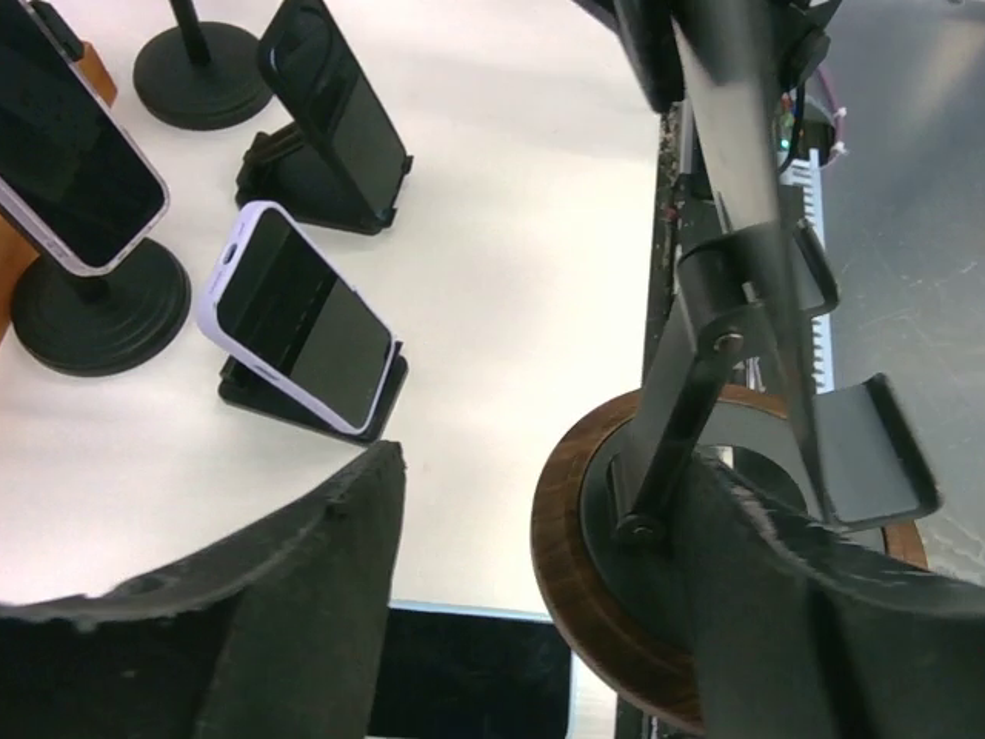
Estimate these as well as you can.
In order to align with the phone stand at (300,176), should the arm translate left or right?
left
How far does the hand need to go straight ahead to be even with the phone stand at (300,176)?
36.0 centimeters
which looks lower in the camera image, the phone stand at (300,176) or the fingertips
the fingertips
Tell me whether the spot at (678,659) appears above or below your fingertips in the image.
below
